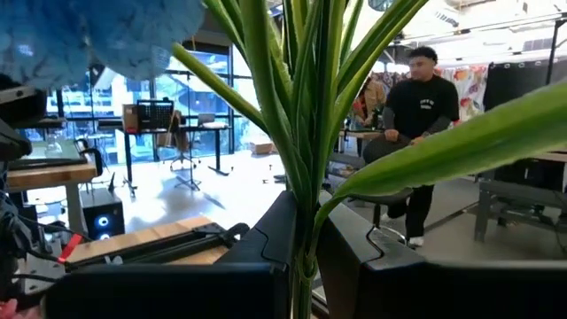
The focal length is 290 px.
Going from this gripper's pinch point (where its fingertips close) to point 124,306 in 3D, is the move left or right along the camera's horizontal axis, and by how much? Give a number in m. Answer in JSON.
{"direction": "left", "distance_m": 0.030}

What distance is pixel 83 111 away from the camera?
3629mm

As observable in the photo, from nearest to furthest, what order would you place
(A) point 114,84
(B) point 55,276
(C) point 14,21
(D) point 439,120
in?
(C) point 14,21 → (B) point 55,276 → (D) point 439,120 → (A) point 114,84

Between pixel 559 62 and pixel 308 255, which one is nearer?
pixel 308 255

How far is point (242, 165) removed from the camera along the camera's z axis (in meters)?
5.068

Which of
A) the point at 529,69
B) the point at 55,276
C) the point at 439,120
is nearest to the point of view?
the point at 55,276

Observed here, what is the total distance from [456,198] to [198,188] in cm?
330.2

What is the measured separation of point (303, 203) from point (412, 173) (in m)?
0.039

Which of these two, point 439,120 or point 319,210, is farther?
point 439,120

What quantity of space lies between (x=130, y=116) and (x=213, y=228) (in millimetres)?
3462

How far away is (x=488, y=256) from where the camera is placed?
2.306 metres

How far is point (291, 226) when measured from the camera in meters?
0.076

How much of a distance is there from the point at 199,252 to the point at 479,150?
0.613m

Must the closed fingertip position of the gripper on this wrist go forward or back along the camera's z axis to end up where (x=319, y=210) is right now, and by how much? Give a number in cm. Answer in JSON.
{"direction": "back", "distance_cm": 2.1}

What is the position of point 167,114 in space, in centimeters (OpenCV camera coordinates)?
(-153.4, -57.4, 387.1)

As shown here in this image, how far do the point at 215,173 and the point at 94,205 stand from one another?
102.16 inches

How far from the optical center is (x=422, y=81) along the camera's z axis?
2307 mm

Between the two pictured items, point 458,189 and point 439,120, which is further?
point 458,189

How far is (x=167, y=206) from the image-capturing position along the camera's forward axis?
10.407 feet

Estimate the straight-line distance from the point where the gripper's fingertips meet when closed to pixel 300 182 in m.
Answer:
0.013

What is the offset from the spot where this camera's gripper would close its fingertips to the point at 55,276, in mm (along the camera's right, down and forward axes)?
(-380, 175, 356)

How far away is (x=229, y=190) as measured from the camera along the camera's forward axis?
3.737m

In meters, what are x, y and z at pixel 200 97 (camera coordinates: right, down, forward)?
(-1.278, -0.950, 4.536)

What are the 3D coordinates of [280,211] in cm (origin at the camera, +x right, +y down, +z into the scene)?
(0.0, 1.6, 8.6)

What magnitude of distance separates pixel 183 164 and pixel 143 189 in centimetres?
84.7

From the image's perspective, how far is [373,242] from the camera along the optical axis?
67 millimetres

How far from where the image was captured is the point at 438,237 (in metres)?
2.615
